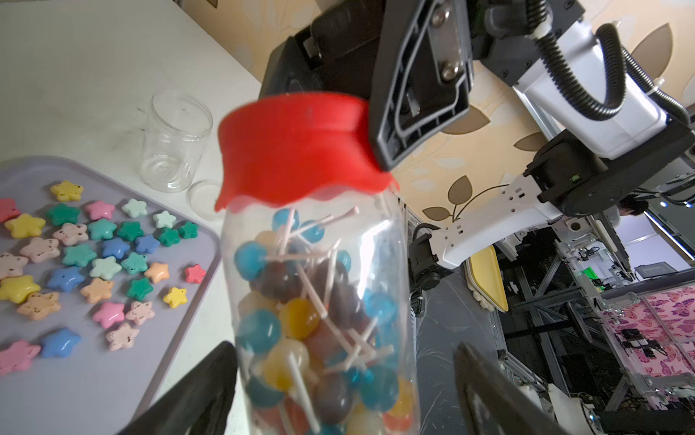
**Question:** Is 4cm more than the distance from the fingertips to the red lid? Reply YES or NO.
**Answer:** NO

